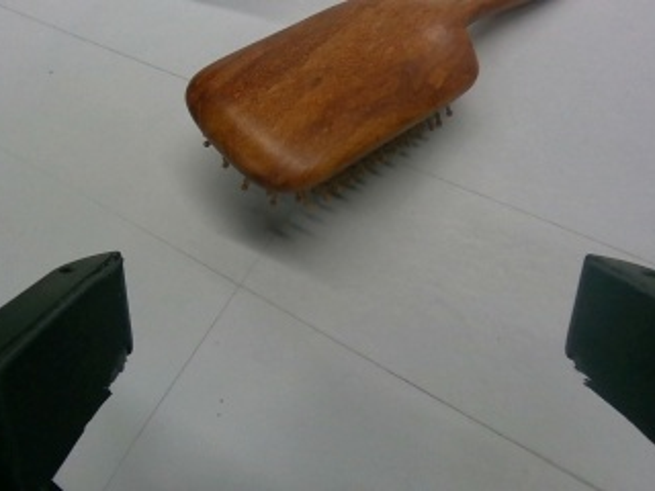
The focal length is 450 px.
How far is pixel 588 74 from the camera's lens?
23.5 centimetres

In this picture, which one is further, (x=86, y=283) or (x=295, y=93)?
(x=295, y=93)

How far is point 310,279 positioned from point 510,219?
9.5cm

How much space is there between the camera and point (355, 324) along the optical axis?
0.636 ft

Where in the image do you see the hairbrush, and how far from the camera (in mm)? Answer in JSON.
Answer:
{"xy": [338, 86], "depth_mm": 184}

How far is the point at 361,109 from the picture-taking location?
0.181 meters

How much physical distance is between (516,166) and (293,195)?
0.356 feet

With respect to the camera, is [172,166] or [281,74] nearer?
[281,74]

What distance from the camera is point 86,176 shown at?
9.55 inches

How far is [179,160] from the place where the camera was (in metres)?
0.240

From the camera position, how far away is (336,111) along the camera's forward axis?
179mm

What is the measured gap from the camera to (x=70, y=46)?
0.954ft

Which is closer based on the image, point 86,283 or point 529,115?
point 86,283

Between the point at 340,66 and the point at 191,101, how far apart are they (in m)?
0.065

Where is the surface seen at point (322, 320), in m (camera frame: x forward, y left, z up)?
(0.196, 0.002, -0.033)

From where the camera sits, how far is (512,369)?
18.0 cm

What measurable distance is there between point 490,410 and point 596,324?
0.101 m

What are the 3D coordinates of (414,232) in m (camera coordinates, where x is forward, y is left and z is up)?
(0.209, -0.040, 0.006)
